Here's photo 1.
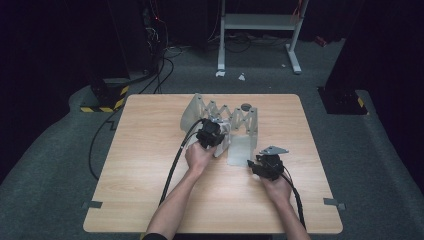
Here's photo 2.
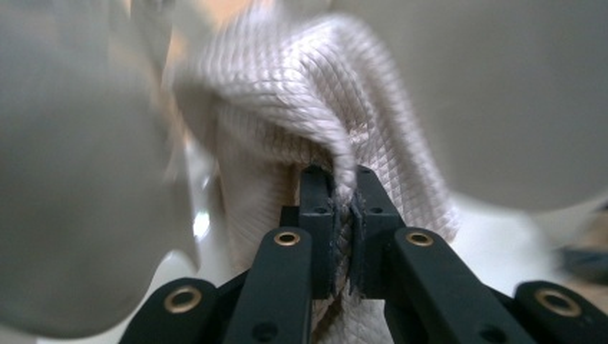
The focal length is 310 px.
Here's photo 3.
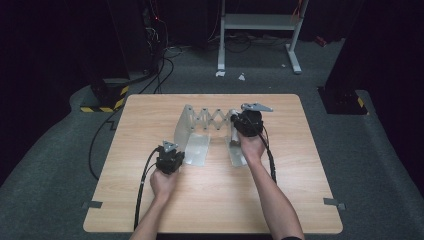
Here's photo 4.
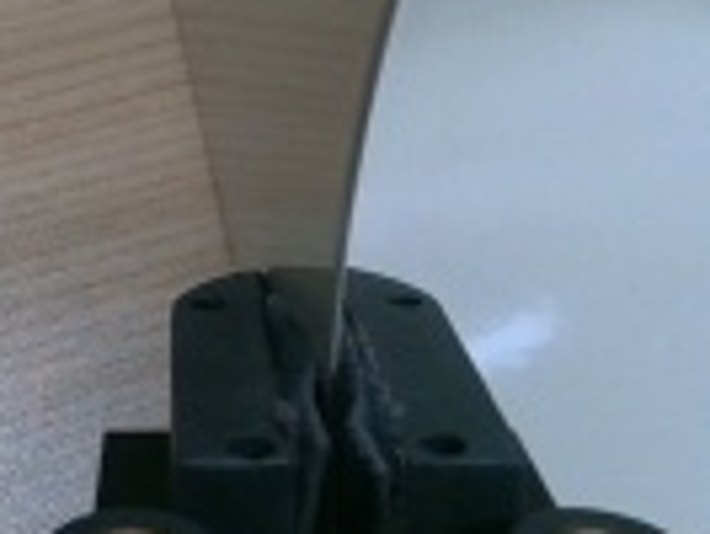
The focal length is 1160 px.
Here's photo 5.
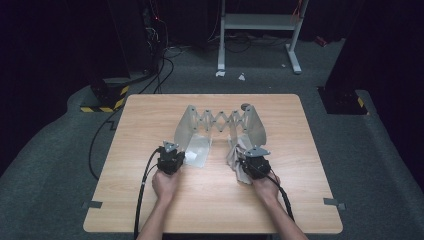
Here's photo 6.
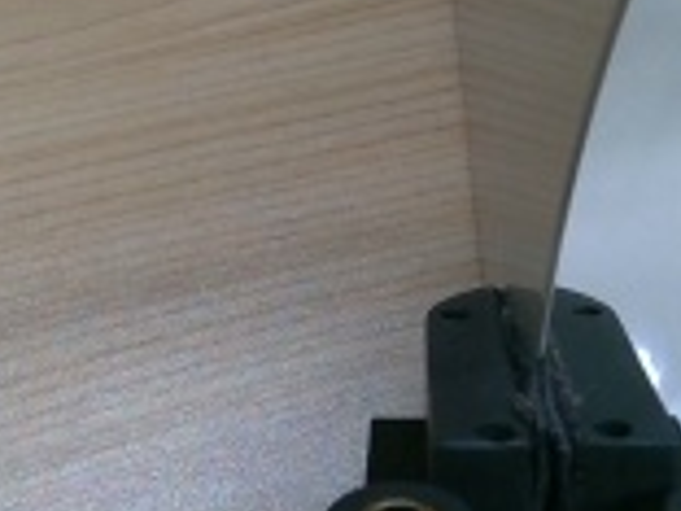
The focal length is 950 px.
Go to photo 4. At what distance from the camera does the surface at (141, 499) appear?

7.8 centimetres

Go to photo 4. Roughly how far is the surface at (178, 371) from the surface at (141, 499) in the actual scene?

1.1 centimetres

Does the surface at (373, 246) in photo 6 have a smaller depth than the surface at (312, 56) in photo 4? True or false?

false

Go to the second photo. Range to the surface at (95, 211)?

17.1 centimetres

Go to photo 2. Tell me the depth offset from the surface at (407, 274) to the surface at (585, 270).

8.5 centimetres

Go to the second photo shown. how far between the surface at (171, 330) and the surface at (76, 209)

15.7 centimetres

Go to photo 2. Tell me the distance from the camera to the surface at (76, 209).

17.0 centimetres

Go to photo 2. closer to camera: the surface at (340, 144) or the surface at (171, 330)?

the surface at (171, 330)

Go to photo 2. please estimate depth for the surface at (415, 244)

6.9 centimetres

